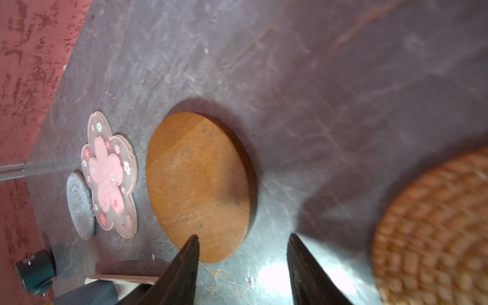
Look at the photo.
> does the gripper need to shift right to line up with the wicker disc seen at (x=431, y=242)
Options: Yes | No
Yes
